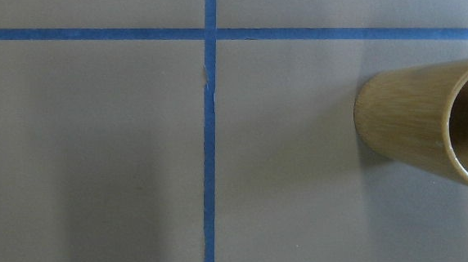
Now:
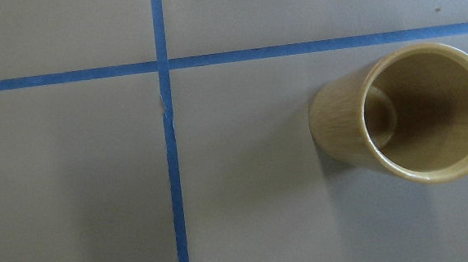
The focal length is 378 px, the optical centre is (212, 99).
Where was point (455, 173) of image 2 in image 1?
out of view
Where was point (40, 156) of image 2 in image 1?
[71, 114]
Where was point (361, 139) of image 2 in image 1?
[440, 144]
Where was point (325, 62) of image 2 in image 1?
[379, 51]
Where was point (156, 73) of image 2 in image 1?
[202, 41]
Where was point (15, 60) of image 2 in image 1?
[52, 9]
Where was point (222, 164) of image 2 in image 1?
[260, 144]
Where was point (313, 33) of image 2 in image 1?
[372, 19]
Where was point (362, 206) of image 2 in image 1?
[394, 201]
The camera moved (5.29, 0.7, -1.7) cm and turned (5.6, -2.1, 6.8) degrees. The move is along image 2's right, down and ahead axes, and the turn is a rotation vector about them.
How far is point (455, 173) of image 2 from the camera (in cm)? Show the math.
Same point in image 1: out of view, so can't triangulate
Estimated depth ≈ 22.0 cm
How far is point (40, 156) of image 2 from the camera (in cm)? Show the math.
Same point in image 1: (71, 114)
Lens distortion: small
With the camera's turn undone = (71, 114) rotated by (-5.6, 2.1, -6.8) degrees = (90, 167)
Shift in x = 90 - 40 = 50 px
Pixels from centre = 90 - 212 = -122 px
Depth = (focal length × move right - pixels from centre × move ahead) / shift = (378 × 5.29 - (-122) × (-1.7)) / 50 = (1999.62 - 207.4) / 50 = 1792.22 / 50 = 35.8 cm
